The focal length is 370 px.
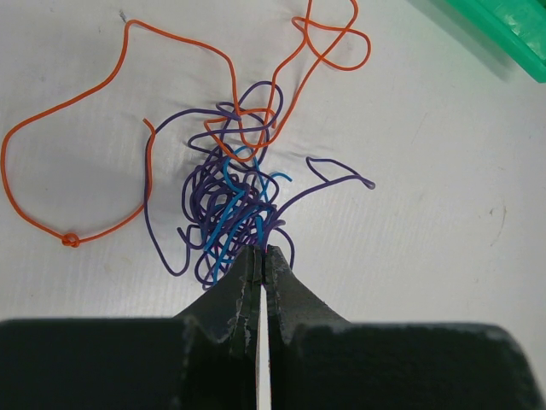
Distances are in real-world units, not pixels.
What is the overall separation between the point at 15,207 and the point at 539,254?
0.418 meters

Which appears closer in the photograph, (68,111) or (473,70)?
(68,111)

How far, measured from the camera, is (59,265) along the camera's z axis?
0.200 meters

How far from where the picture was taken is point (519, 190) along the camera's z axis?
320 mm

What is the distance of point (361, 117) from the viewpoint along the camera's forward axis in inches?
9.89

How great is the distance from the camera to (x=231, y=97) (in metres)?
0.218

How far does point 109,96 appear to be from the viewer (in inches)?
7.65

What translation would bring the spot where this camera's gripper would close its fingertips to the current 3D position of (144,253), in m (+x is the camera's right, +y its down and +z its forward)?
(-0.071, 0.009, 0.066)

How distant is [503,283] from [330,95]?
243 mm

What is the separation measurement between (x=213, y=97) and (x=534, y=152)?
0.283 meters

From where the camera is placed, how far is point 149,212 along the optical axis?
0.212 m

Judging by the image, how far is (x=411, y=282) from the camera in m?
0.293

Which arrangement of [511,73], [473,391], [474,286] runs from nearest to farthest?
[473,391], [511,73], [474,286]

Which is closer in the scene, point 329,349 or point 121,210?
point 329,349

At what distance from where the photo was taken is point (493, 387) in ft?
0.094

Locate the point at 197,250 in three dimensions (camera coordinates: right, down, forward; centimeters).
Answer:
(-4.8, 2.8, 22.6)

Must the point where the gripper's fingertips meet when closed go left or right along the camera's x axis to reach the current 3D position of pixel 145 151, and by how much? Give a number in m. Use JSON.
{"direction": "left", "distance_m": 0.067}

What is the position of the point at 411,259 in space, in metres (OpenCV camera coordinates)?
(0.108, 0.043, 0.289)

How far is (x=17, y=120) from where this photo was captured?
0.181m

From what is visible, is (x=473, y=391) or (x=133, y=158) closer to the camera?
(x=473, y=391)

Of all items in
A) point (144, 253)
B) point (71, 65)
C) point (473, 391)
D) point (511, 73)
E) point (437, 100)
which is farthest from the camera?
point (511, 73)

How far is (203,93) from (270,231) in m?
0.095

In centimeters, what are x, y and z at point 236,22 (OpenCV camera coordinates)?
(-2.2, -10.6, 21.1)

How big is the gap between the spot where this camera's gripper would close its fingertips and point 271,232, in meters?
0.092

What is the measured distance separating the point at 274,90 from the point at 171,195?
0.089 m

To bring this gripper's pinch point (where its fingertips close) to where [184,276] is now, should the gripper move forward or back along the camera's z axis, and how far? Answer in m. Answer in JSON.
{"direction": "forward", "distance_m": 0.077}

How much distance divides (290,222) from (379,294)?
98 mm
